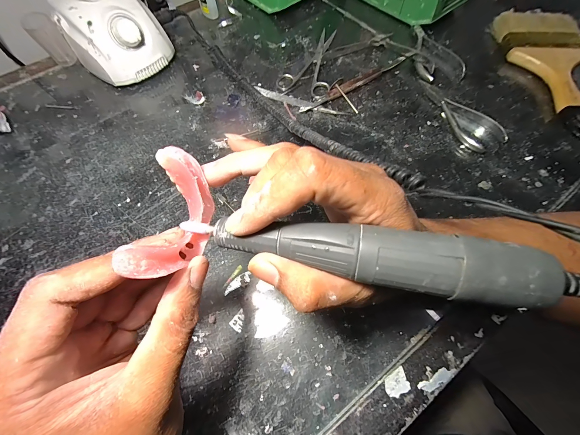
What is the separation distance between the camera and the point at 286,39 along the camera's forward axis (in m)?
0.385

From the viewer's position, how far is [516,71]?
348 mm

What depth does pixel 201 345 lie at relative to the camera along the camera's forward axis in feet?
0.689

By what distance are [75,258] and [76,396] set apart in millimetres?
190

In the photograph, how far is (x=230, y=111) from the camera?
0.324 metres

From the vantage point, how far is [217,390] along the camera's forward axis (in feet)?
0.647

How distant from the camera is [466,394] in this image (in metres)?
0.360

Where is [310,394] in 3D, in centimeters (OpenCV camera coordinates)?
(1.5, 13.6, 19.4)

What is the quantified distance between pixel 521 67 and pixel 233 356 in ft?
1.635

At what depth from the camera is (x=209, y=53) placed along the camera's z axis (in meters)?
0.379

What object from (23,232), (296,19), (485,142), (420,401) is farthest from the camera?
(296,19)

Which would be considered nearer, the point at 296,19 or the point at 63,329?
the point at 63,329

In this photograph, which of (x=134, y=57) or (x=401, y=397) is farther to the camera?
(x=134, y=57)

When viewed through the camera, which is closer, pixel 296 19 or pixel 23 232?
pixel 23 232

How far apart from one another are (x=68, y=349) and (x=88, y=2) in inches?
15.31

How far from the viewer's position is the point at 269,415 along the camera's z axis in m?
0.189

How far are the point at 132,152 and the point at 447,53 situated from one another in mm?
436

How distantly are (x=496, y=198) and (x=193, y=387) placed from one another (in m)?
0.334

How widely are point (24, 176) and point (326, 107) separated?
362 mm

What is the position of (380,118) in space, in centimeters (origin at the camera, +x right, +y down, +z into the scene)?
(11.2, -12.3, 31.3)

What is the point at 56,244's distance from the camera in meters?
0.253

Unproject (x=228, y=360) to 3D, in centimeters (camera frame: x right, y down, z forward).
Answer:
(-5.0, 11.5, 20.5)

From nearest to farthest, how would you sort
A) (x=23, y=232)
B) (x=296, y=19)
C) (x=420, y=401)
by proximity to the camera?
(x=420, y=401), (x=23, y=232), (x=296, y=19)
